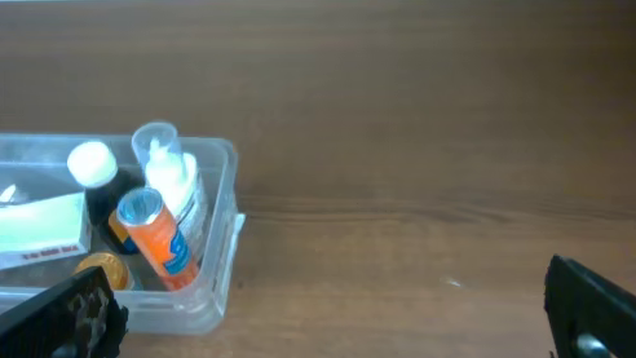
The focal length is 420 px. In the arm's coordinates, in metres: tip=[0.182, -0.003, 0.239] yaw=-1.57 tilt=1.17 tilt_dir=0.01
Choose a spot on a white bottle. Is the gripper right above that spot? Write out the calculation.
White bottle: pixel (169, 164)
Spot straight below the gripper: below the picture
Error right in the picture ≈ -0.100 m
Error up in the picture ≈ 0.140 m
Picture right, in the arm's axes = (cos(yaw), sin(yaw)) = (cos(-1.57), sin(-1.57)) = (0.001, -1.000)
Picture up, in the arm's axes = (-sin(yaw), cos(yaw)) = (1.000, 0.001)
Move = error right × picture right + error up × picture up = -0.100 × (0.001, -1.000) + 0.140 × (1.000, 0.001) = (0.140, 0.100) m
Target = tip + move = (0.182, -0.003) + (0.140, 0.100) = (0.322, 0.097) m
Distance to move = √(0.140² + 0.100²) = 0.172 m
Lined up (within 0.02 m)? 0.172 ≥ 0.02, so no
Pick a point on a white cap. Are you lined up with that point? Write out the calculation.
White cap: pixel (92, 163)
Spot straight below the gripper: below the picture
Error right in the picture ≈ -0.164 m
Error up in the picture ≈ 0.151 m
Picture right, in the arm's axes = (cos(yaw), sin(yaw)) = (cos(-1.57), sin(-1.57)) = (0.001, -1.000)
Picture up, in the arm's axes = (-sin(yaw), cos(yaw)) = (1.000, 0.001)
Move = error right × picture right + error up × picture up = -0.164 × (0.001, -1.000) + 0.151 × (1.000, 0.001) = (0.151, 0.164) m
Target = tip + move = (0.182, -0.003) + (0.151, 0.164) = (0.333, 0.161) m
Distance to move = √(0.151² + 0.164²) = 0.223 m
Lined up (within 0.02 m)? 0.223 ≥ 0.02, so no
